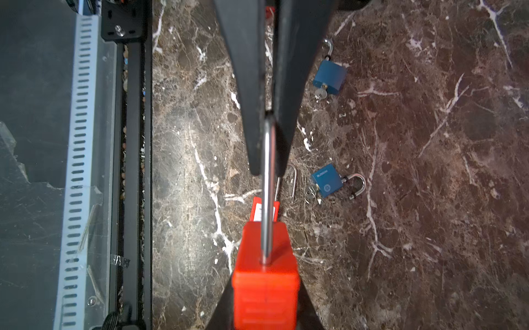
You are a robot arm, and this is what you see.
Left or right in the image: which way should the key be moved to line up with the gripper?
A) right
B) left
B
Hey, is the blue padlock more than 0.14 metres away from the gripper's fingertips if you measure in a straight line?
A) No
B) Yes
B
